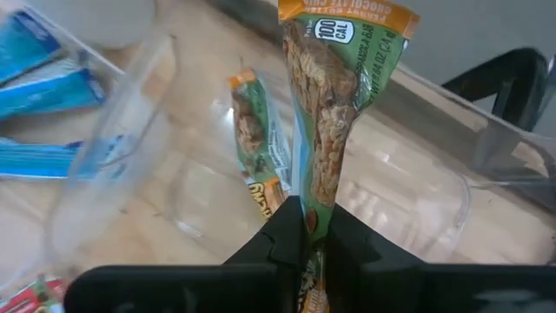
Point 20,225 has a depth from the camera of 9 inches.
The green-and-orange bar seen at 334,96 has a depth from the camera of 3 inches.
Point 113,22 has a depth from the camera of 8 inches.
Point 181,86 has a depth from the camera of 9 inches.
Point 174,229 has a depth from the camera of 9 inches.
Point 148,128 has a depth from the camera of 9 inches.
